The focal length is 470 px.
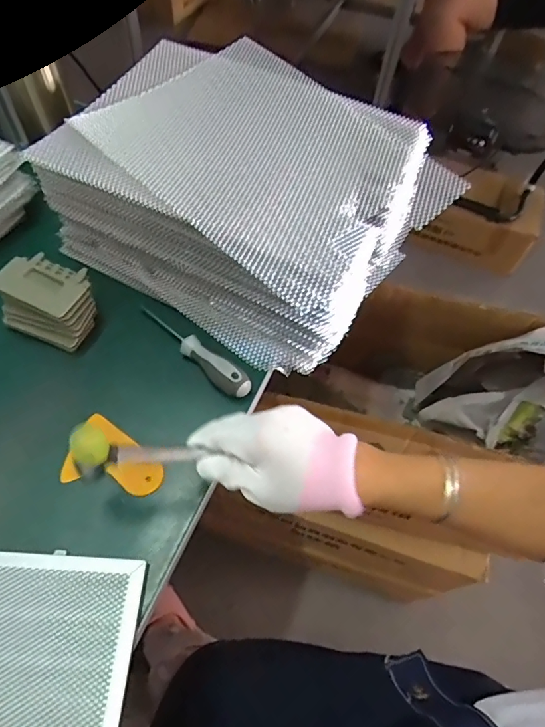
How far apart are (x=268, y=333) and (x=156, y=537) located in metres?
0.23

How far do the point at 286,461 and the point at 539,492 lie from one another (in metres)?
0.20

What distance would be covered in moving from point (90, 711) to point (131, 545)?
0.14 metres

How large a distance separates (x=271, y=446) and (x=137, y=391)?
219 mm

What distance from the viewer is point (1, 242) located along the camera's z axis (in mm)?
573

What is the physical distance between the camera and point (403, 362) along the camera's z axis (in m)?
0.79

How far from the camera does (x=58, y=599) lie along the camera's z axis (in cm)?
37.4

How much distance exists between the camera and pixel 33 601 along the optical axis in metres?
0.37

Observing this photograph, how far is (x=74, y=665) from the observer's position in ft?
1.16

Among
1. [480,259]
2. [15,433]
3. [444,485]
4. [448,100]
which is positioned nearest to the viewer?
[444,485]

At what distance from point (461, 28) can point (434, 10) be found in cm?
13.5

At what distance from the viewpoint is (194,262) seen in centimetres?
46.1

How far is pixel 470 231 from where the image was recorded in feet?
4.83

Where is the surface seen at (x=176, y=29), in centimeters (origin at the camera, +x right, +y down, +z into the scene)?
(-46.7, -162.4, 227.6)

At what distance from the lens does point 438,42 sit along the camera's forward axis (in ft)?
4.95

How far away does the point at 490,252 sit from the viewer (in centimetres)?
150.3

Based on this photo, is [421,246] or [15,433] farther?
[421,246]

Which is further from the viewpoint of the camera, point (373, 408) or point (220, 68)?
point (373, 408)

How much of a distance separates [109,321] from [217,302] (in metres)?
0.12

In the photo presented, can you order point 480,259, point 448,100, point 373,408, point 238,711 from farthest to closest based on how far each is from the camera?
point 480,259 > point 448,100 > point 373,408 > point 238,711

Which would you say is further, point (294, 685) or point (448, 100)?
point (448, 100)

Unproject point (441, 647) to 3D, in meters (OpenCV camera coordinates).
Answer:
(0.414, 0.696, 1.146)

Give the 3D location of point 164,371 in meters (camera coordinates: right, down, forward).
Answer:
(-0.114, 0.008, 0.496)
